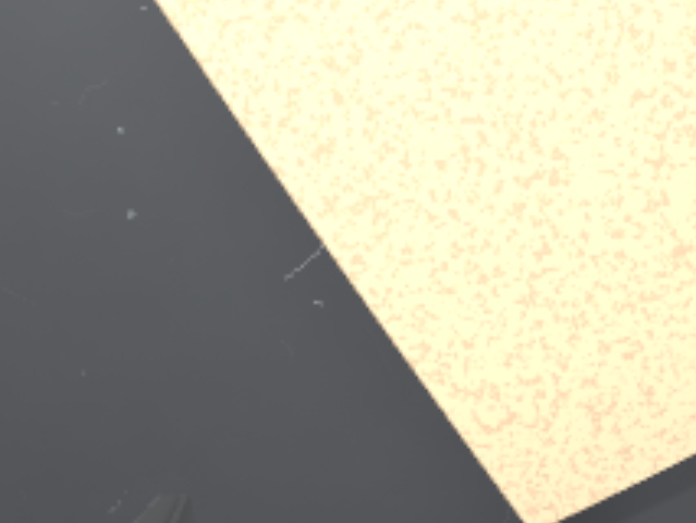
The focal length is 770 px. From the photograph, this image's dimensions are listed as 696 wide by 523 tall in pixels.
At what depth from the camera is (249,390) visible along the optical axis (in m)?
0.25

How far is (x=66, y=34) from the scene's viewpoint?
214 mm

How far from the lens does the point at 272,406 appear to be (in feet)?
0.82

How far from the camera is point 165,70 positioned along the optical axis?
0.705 feet

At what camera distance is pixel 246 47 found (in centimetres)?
18.2

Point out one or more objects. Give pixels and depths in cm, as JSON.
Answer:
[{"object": "box", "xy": [508, 89], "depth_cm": 17.8}]

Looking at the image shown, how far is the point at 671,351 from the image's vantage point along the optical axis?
0.646 feet
